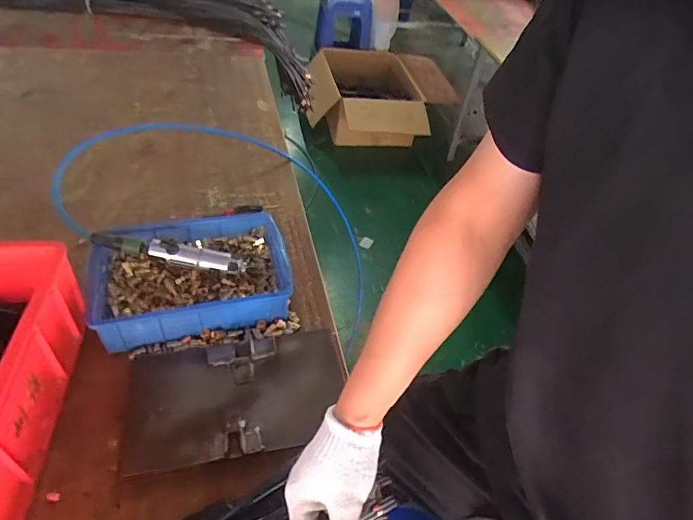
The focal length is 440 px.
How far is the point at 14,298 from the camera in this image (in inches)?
25.32

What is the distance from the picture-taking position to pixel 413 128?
8.142 feet

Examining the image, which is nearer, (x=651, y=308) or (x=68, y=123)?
(x=651, y=308)

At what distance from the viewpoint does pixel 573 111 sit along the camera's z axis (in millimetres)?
270

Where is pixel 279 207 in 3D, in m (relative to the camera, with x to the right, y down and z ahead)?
(-0.146, -0.114, 0.964)

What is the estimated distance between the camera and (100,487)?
21.45 inches

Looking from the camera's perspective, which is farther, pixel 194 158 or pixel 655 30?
pixel 194 158

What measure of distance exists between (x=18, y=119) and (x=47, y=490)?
1.149 m

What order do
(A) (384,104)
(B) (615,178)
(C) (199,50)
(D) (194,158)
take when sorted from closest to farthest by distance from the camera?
(B) (615,178) < (D) (194,158) < (C) (199,50) < (A) (384,104)

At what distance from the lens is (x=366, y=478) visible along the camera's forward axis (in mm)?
417

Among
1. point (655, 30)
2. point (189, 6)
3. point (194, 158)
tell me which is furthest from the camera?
point (189, 6)

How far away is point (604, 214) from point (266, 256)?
0.604 metres

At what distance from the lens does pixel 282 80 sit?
5.986ft

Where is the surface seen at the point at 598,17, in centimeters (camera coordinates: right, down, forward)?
(13.9, -13.3, 24.4)

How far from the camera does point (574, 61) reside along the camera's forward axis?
262mm

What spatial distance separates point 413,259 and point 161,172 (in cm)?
79.4

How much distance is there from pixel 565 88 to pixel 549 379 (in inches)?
7.82

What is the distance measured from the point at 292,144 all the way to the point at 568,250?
2.569 m

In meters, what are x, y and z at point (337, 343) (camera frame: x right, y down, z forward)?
(-0.015, 0.139, 0.746)

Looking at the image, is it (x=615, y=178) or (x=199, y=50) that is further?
(x=199, y=50)

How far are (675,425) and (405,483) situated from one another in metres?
0.475

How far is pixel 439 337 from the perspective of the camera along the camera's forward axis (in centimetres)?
45.1

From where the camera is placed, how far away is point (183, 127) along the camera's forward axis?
91.2cm
